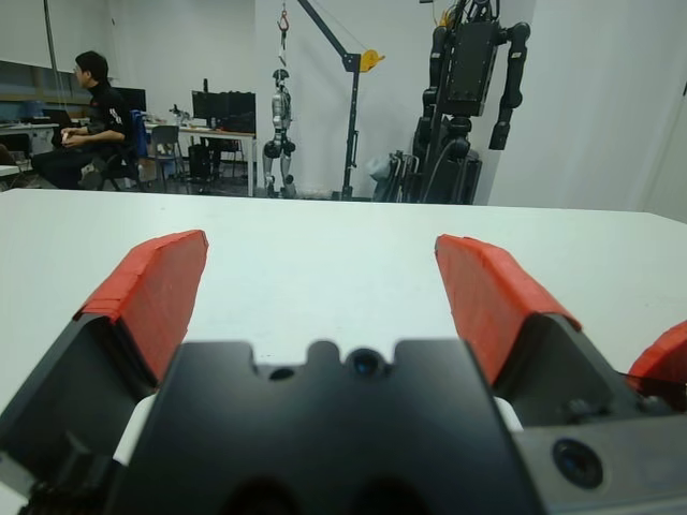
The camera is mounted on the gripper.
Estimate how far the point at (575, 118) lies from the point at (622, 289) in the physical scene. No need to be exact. 211 cm
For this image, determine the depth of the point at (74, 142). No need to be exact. 202 cm
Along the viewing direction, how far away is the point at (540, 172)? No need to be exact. 196 cm
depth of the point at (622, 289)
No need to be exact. 35 cm
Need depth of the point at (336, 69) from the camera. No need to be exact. 244 cm
